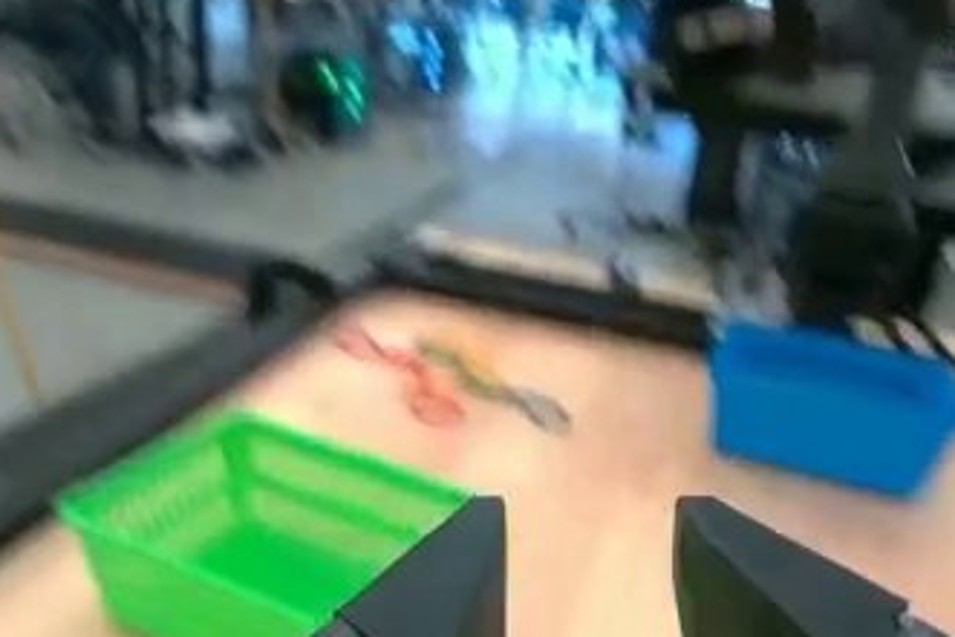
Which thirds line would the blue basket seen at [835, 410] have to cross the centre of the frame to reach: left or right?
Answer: left
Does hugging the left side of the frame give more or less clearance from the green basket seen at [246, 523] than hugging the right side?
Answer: less
